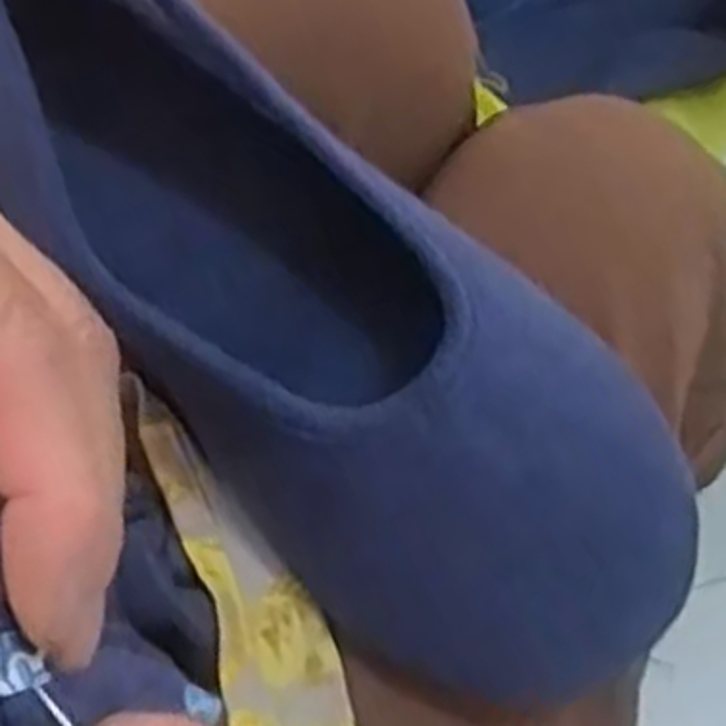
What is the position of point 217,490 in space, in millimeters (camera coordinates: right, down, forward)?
(-40, 35, 351)

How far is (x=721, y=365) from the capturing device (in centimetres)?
42.3

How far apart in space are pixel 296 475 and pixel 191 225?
0.247ft

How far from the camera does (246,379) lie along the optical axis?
0.306m

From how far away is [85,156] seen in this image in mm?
344

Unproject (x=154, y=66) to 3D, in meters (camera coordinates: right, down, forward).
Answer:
(-0.061, -0.086, 0.361)

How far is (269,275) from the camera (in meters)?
0.343

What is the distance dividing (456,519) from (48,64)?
178 millimetres

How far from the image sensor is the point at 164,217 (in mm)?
343

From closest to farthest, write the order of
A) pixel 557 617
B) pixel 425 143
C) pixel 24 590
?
pixel 24 590 < pixel 557 617 < pixel 425 143

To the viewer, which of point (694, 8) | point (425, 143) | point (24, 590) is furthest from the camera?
point (694, 8)

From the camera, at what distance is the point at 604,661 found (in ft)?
1.033

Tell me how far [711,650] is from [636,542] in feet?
1.798

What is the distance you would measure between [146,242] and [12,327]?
0.152m

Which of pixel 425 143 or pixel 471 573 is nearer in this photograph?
pixel 471 573

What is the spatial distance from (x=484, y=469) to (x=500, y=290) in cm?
4.7

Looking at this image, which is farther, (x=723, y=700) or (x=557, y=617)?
(x=723, y=700)

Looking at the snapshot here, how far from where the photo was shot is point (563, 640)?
31.4 cm

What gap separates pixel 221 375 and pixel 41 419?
0.116 meters

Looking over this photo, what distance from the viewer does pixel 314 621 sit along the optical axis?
338 millimetres

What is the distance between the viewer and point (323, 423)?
30.8cm

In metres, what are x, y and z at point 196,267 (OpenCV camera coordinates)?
(-0.045, -0.026, 0.337)

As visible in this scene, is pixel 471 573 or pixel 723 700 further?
pixel 723 700
